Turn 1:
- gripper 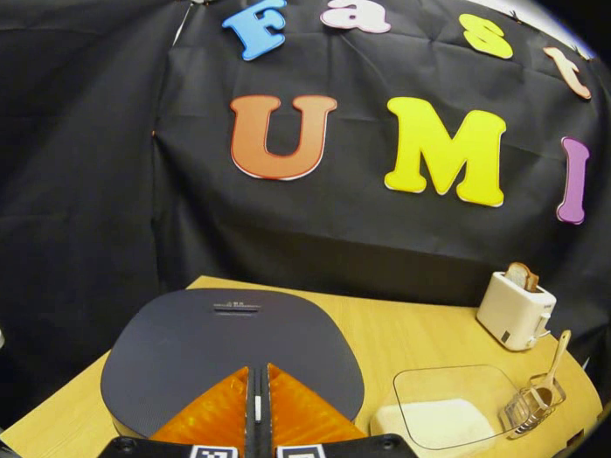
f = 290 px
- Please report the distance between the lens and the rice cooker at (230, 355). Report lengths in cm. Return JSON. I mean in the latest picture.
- {"answer_cm": 17.5}
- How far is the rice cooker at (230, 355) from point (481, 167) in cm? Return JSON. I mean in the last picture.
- {"answer_cm": 72.8}
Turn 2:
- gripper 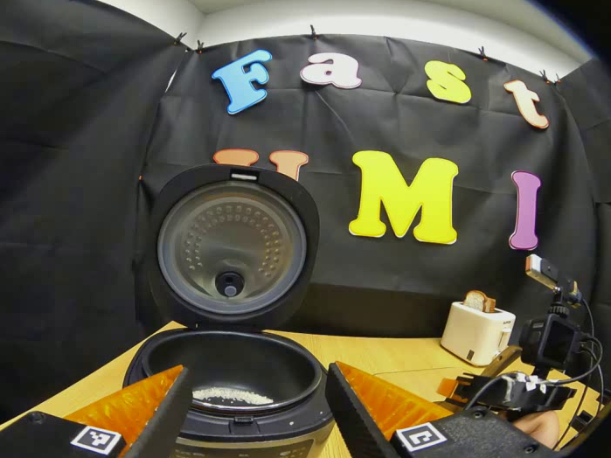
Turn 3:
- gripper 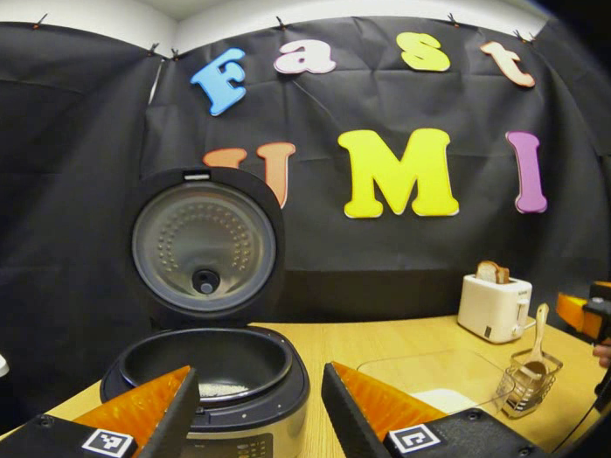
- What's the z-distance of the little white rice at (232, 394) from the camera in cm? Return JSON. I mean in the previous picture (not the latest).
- {"answer_cm": 26.9}
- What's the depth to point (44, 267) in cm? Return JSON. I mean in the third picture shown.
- {"answer_cm": 54.9}
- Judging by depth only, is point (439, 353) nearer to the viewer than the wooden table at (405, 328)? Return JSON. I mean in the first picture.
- {"answer": true}
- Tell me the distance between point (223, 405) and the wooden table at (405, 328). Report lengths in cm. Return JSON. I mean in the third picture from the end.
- {"answer_cm": 59.8}
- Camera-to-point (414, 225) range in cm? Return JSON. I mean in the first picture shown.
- {"answer_cm": 68.4}
